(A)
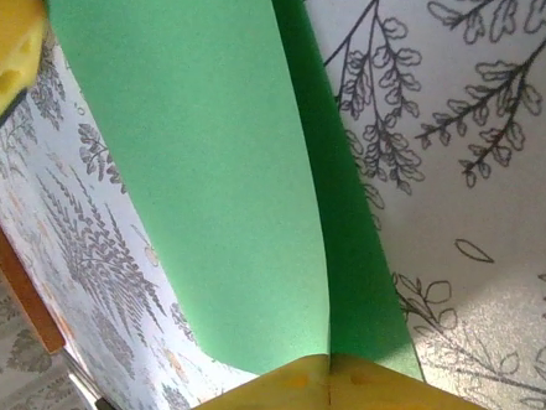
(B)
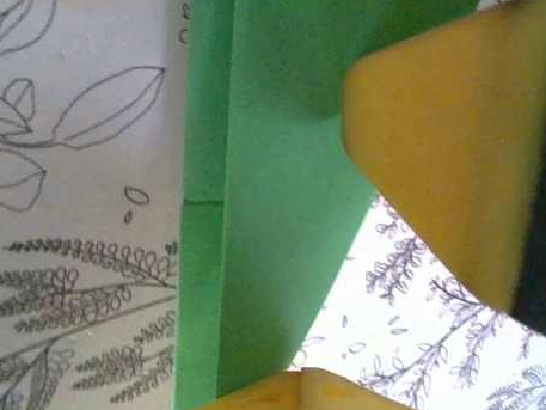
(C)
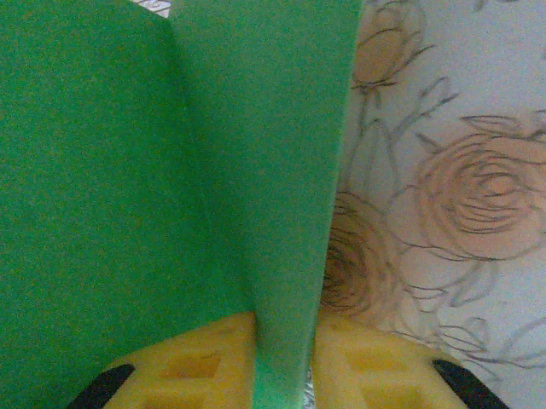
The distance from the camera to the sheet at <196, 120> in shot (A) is 4.1 inches.
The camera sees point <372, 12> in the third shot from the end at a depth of 2.4 inches.
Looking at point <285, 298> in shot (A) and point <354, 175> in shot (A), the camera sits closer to point <354, 175> in shot (A).
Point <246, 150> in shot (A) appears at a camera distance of 3.7 inches.
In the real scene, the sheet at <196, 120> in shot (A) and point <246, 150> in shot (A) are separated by 0.6 inches, point to point.
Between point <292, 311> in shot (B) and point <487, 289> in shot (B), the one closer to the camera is point <487, 289> in shot (B).
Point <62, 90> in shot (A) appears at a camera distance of 6.6 inches.
